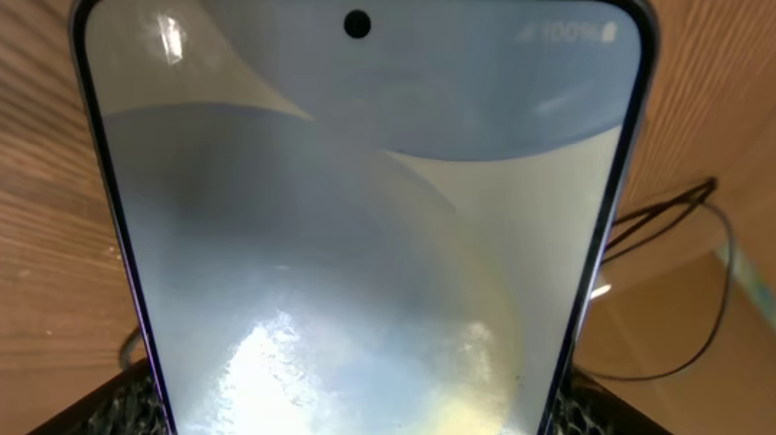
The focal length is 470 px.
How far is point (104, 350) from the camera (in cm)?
24.1
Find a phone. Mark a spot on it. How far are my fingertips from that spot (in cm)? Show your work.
Where the fingertips would meet: at (360, 385), depth ~ 9.5 cm
Phone: at (365, 131), depth ~ 6.5 cm
Ahead = object depth - fingertip depth = 6.5 - 9.5 = -3.0 cm
Right of the fingertips ~ 0.1 cm
Down from the fingertips ~ -4.6 cm
Distance = sqrt(ahead**2 + right**2 + down**2) = sqrt((-3.0)**2 + 0.1**2 + (-4.6)**2) = 5.5 cm
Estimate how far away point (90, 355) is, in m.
0.239
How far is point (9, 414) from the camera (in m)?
0.273
